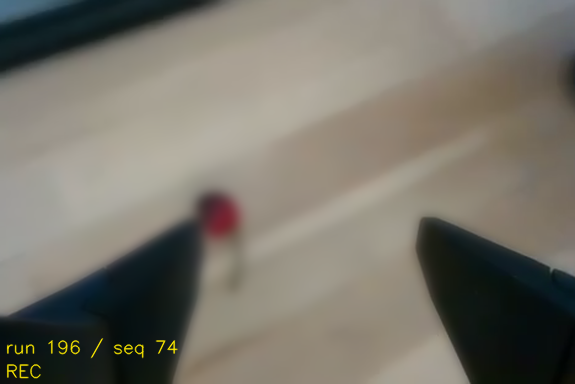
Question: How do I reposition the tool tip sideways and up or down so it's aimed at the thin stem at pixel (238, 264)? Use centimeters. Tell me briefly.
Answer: About 2.5 cm left and 7.1 cm down.

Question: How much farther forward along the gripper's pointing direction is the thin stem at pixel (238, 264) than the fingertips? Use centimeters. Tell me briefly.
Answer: 9.3 cm or so.

